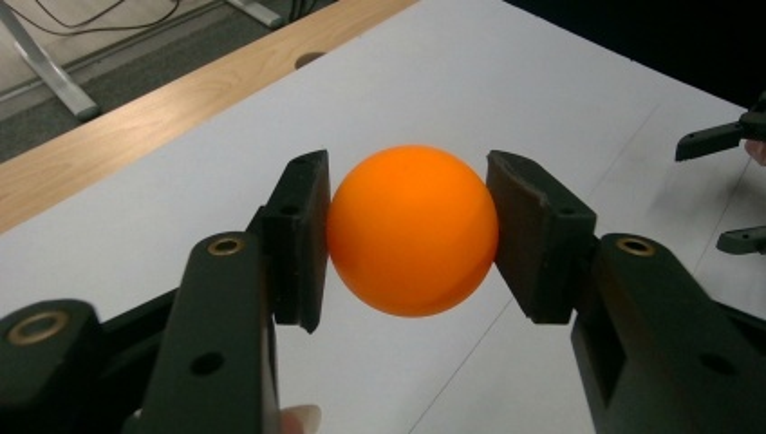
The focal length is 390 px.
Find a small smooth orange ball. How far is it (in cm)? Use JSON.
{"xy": [411, 216], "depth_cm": 9.5}
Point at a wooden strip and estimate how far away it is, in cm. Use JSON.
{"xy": [84, 156], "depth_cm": 35.5}
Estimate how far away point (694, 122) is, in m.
0.399
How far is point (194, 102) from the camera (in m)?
0.406
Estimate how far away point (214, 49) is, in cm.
156.5
